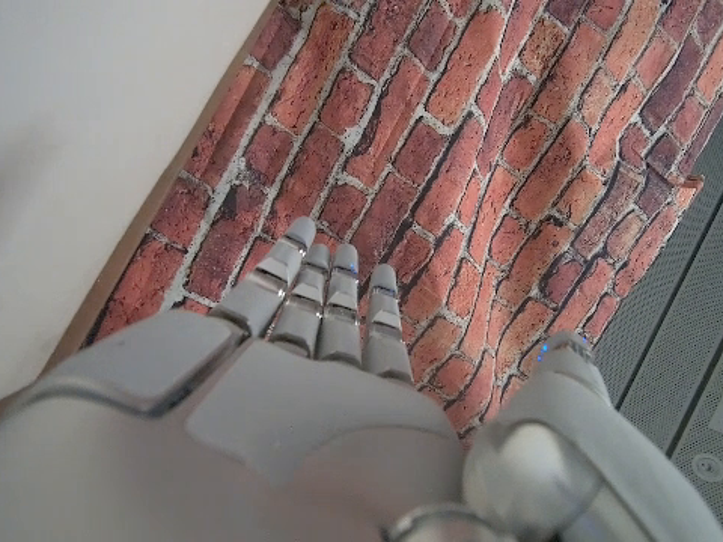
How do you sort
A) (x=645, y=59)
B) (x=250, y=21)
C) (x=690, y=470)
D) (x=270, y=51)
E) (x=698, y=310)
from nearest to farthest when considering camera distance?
(x=250, y=21) < (x=270, y=51) < (x=645, y=59) < (x=690, y=470) < (x=698, y=310)

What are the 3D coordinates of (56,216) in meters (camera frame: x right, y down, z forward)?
(-0.214, -0.035, 0.243)

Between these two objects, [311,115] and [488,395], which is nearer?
[311,115]

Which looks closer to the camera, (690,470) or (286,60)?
(286,60)

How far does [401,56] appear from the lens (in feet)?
1.765

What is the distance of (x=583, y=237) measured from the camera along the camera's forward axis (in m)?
0.658

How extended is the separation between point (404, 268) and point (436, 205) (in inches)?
4.52

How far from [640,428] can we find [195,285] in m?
1.467

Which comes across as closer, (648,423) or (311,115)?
(311,115)

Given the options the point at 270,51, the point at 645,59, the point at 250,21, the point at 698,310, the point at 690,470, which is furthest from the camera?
the point at 698,310

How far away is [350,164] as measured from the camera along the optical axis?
556 millimetres

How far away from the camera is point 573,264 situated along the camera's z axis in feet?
2.203

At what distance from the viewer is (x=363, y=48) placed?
533 mm

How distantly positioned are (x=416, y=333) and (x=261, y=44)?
0.515 metres

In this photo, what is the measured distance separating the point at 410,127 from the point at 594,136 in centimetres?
37.5

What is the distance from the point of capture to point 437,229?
0.582 meters

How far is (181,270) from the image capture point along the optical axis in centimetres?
52.8

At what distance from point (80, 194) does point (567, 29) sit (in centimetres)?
78.3

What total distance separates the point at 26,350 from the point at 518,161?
748 mm

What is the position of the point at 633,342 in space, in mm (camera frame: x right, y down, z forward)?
(1050, 256, 1250)

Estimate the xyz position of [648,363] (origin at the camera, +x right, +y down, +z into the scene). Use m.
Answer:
(1.057, 0.316, 1.188)

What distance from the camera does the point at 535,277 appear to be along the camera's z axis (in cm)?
68.3

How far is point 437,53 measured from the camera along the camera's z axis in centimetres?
54.5
